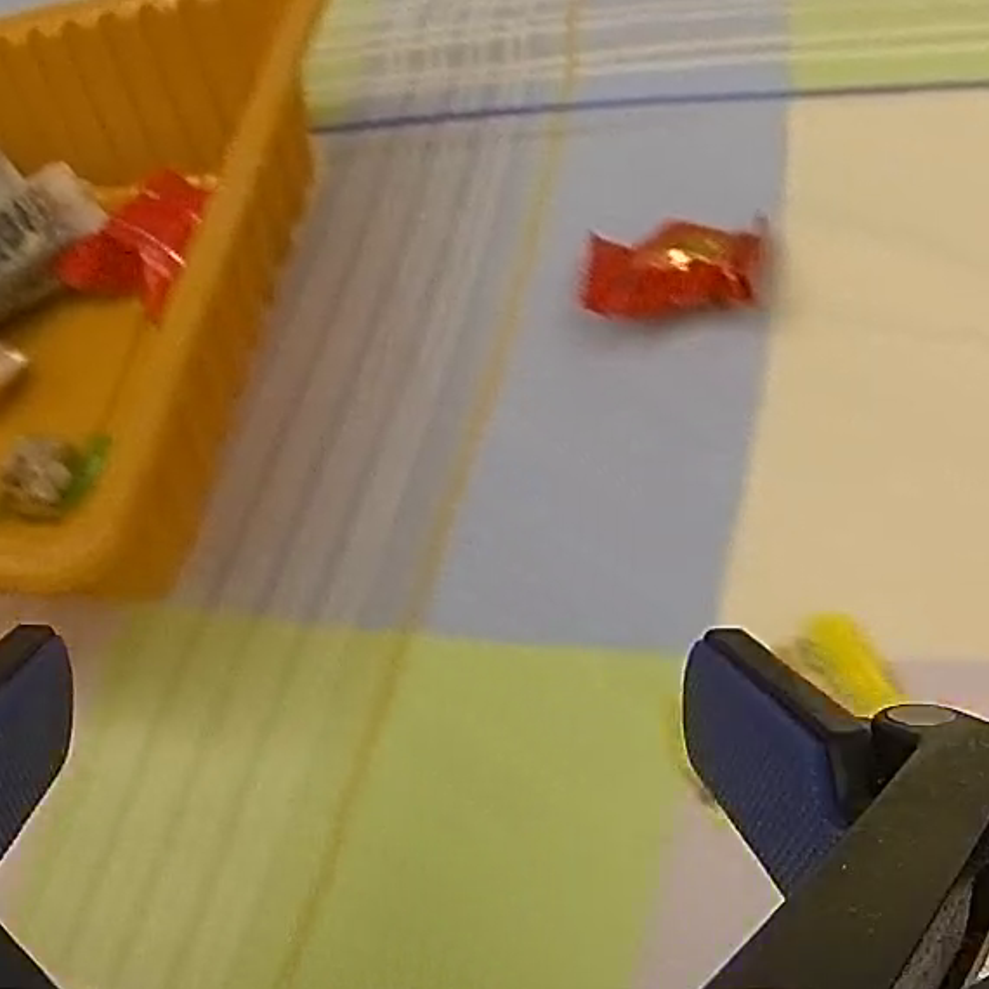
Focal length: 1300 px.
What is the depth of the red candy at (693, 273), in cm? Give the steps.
Real size ≈ 4.7 cm
Edges: (582, 273), (767, 273)
Apparent size = 767 − 582 = 185 px
Depth = focal length × real size ÷ apparent size = 1300 × 4.7 ÷ 185 = 33.0 cm
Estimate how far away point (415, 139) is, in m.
0.412
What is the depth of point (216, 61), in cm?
40.9
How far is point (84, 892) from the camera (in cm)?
28.3
